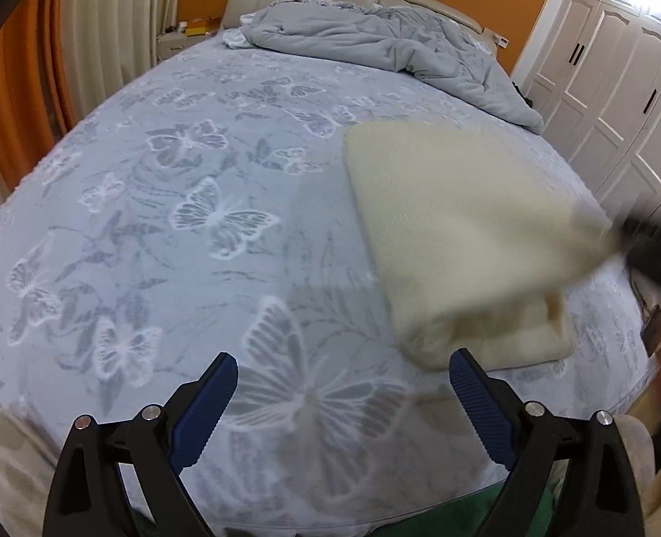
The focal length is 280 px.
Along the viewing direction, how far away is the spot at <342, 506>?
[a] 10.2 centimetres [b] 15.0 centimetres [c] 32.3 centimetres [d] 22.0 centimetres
[b]
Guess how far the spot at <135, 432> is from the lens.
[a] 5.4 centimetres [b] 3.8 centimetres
[a]
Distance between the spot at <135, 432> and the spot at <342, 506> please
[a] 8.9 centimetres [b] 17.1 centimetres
[b]
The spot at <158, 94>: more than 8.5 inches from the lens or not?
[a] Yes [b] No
[a]
